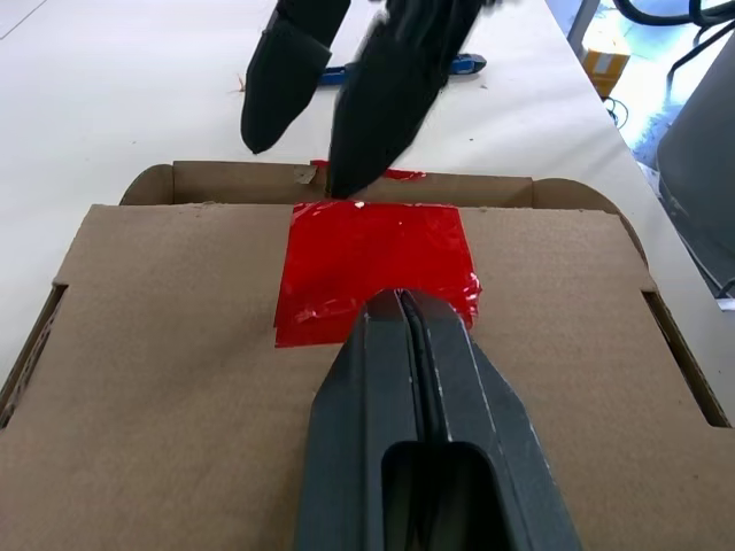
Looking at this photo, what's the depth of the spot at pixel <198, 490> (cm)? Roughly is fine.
8
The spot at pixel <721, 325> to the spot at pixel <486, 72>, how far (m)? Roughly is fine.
0.23
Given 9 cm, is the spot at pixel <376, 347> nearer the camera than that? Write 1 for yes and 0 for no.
1
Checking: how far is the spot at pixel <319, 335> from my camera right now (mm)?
104
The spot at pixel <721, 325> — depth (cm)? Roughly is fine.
19
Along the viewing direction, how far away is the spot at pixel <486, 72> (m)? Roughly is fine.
0.33
